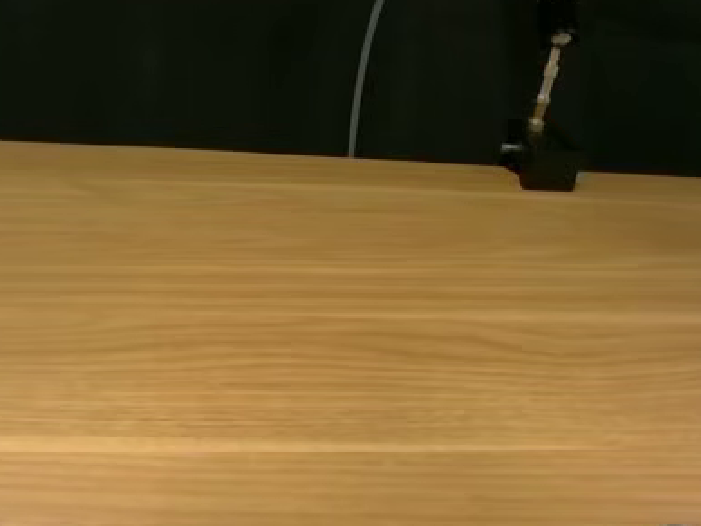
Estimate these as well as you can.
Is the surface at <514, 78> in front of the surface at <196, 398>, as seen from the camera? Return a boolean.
False
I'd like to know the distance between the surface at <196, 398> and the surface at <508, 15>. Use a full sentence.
The Euclidean distance from the surface at <196, 398> to the surface at <508, 15> measures 505 mm.
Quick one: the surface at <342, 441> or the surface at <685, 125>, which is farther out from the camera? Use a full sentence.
Of the surface at <685, 125> and the surface at <342, 441>, the one sitting further away is the surface at <685, 125>.
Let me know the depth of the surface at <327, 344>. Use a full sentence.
The distance from the camera to the surface at <327, 344> is 380 mm.
